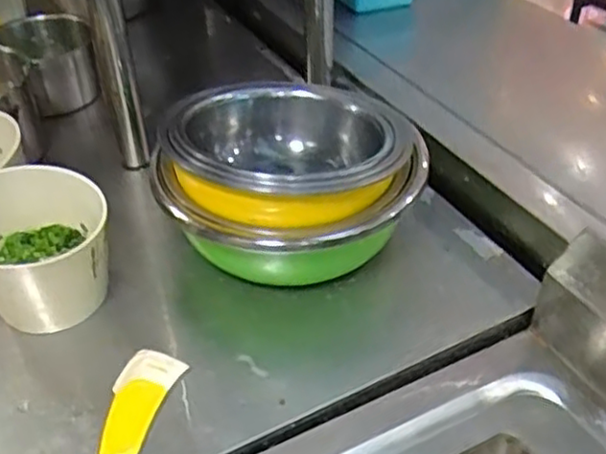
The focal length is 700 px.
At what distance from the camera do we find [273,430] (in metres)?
0.575

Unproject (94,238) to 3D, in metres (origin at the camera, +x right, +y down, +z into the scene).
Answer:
(-0.186, 0.011, 0.619)

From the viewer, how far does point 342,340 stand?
2.110 ft

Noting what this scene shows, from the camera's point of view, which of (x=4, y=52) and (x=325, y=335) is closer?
(x=325, y=335)

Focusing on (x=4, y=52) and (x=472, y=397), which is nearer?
(x=472, y=397)

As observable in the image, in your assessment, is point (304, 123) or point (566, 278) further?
point (304, 123)

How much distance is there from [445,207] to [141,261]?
13.32 inches

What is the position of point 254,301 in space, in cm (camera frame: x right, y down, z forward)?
(-4.8, 7.3, 68.5)

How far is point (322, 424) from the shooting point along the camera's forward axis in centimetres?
58.7

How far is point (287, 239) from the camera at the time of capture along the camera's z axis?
2.025 ft

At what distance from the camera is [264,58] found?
1022 mm

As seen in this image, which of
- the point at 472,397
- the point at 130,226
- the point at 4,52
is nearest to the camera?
the point at 472,397

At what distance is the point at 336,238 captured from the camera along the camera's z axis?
2.008 feet

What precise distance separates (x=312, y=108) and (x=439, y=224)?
18.6 centimetres

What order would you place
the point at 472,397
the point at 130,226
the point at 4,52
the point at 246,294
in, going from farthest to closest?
the point at 4,52 → the point at 130,226 → the point at 246,294 → the point at 472,397

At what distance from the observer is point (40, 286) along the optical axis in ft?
1.971

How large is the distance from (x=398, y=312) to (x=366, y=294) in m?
0.037

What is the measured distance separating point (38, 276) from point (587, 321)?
47.6cm

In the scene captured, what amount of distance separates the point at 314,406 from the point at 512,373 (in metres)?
0.185

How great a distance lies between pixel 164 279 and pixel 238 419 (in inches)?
7.34

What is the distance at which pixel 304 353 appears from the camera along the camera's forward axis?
63.2 cm

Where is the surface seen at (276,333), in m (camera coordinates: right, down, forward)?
(-0.025, 0.100, 0.650)

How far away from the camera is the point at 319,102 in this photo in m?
0.738
